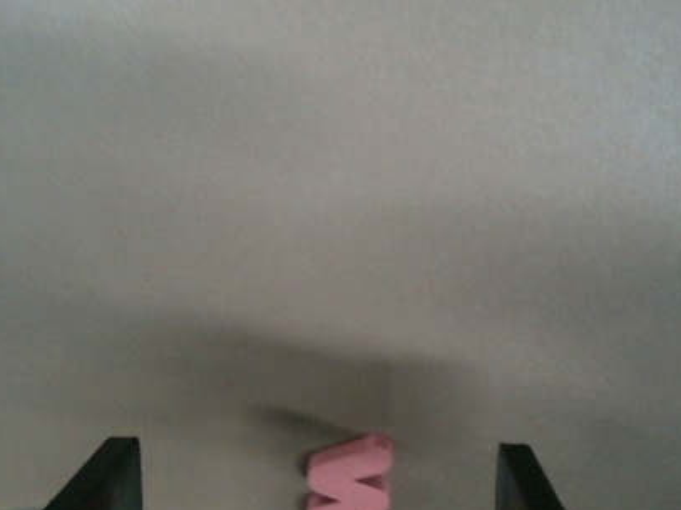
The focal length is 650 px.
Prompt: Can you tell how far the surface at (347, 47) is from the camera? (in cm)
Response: approx. 16.8cm

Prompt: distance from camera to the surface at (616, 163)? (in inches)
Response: approx. 6.8in

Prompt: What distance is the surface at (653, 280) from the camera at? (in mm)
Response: approx. 180mm

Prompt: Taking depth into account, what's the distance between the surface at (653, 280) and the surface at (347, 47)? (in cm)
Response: approx. 10.7cm

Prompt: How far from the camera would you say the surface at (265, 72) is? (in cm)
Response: approx. 17.1cm

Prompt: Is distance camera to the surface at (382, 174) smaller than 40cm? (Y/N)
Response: Y

